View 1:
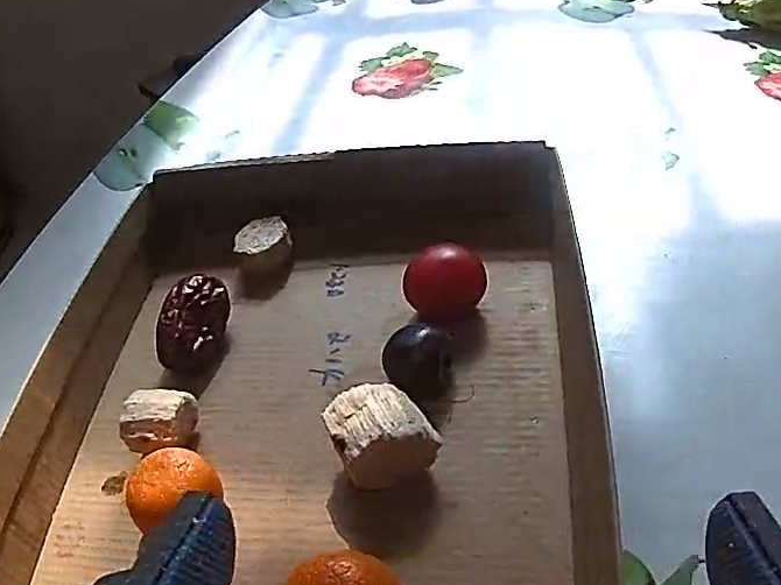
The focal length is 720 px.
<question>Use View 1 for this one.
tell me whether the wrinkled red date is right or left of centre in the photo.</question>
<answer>left</answer>
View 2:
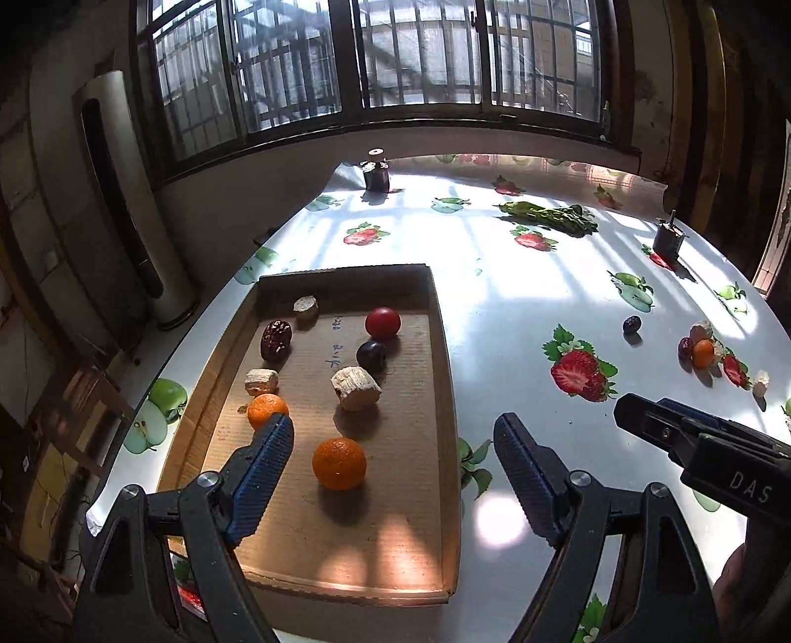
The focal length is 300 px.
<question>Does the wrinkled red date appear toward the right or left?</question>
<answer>left</answer>
